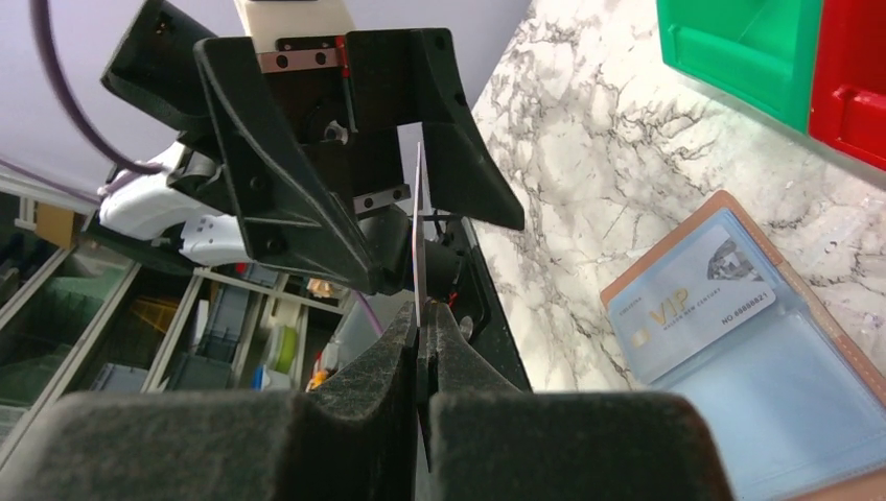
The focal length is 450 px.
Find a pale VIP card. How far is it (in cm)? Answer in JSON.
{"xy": [705, 292], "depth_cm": 24.4}
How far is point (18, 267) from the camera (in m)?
2.193
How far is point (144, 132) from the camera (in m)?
0.646
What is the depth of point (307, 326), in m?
2.691
